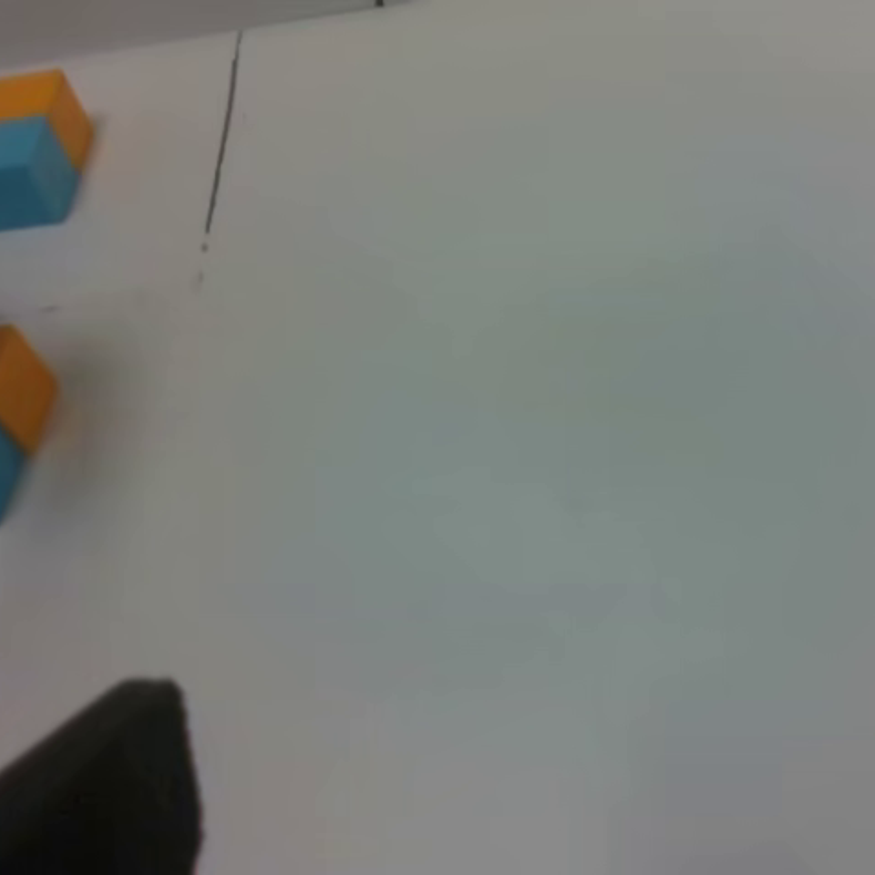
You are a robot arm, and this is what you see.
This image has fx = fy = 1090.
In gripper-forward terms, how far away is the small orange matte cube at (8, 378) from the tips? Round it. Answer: 12 in or so.
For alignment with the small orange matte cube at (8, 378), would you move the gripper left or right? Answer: The small orange matte cube at (8, 378)? left.
